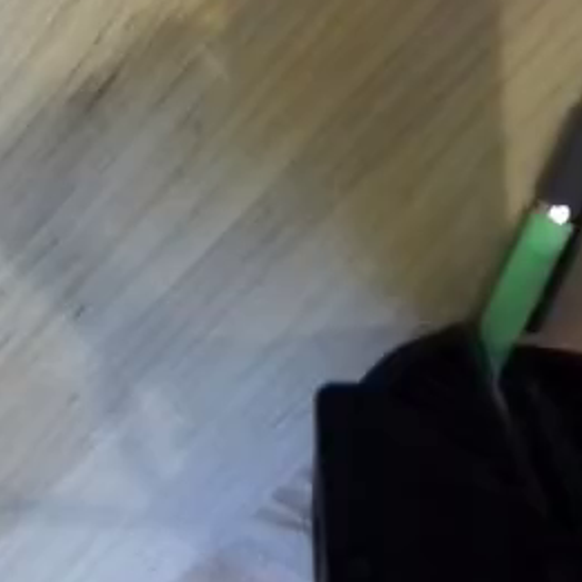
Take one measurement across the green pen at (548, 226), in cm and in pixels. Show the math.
Real size ≈ 1.3 cm
Opposite edges: (523, 215), (574, 238)
Size in the image = √((574 - 523)² + (238 - 215)²) = 56 px
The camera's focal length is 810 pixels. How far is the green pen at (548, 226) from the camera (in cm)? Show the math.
Depth = focal length · real size / size in the image = 810 · 1.3 / 56 = 18.8 cm
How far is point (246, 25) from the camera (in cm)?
16.8
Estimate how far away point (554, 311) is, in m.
0.207
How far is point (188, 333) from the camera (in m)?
0.193
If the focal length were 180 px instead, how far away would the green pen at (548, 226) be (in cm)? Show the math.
Depth = focal length · real size / size in the image = 180 · 1.3 / 56 = 4.2 cm
